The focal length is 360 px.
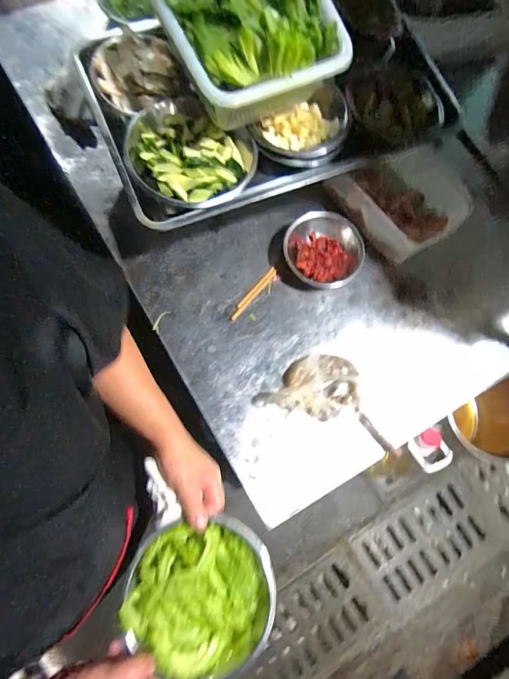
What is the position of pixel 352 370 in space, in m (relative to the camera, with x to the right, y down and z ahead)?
(0.168, 0.057, 0.636)

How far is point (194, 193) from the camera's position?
0.588m

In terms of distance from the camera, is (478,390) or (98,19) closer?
(478,390)

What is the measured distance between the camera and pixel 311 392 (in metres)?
0.611

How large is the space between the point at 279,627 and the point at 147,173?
1.522 m

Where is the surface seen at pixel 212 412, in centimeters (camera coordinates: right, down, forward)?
(-7.4, 12.9, 62.4)

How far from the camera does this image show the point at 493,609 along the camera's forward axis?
52.27 inches

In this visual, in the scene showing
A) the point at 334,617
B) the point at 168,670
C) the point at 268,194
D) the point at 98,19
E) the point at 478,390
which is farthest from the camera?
the point at 334,617

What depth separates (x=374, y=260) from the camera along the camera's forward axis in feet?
2.363

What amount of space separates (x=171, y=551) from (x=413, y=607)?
1.294m

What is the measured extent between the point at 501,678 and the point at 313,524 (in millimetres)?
826

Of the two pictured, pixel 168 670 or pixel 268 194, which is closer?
pixel 168 670

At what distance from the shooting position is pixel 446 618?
1.308m

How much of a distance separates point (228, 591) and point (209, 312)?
0.442 meters

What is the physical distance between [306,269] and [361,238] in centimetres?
11.9

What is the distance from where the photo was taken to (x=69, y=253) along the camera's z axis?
2.332ft

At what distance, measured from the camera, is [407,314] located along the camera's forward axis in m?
0.724

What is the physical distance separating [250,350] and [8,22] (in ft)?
3.013

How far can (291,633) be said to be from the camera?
1.257 meters

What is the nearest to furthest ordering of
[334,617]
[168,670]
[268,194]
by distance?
[168,670] → [268,194] → [334,617]

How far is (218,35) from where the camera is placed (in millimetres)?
550

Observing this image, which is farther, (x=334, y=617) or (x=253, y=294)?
(x=334, y=617)

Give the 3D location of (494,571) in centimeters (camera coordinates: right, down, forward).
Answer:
(93.8, 91.1, 138.3)
